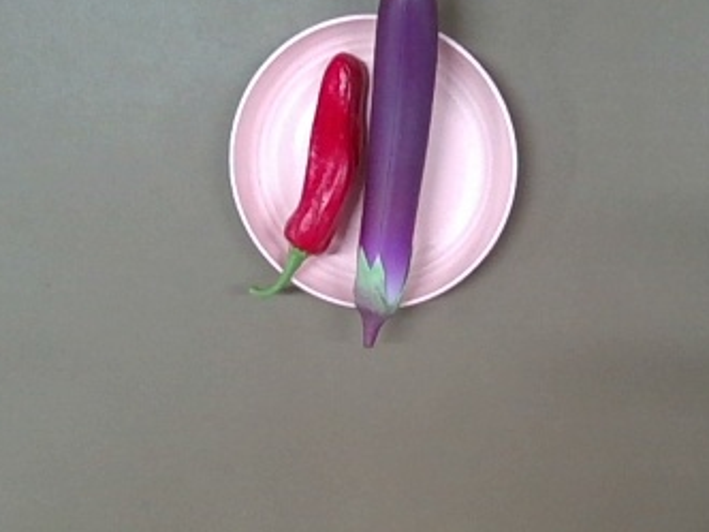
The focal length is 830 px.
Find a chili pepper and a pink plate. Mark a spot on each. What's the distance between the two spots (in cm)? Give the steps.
Chili pepper: at (336, 129), depth ≈ 54.3 cm
Pink plate: at (475, 157), depth ≈ 57.4 cm
Offset in the image plane ≈ 9.3 cm
Depth offset = 57.4 - 54.3 = 3.1 cm
Straight-line distance = sqrt(offset in the image plane^2 + depth offset^2) = sqrt(9.3^2 + 3.1^2) = 9.8 cm
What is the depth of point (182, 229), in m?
0.611
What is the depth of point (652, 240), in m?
0.591
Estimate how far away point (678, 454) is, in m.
0.631
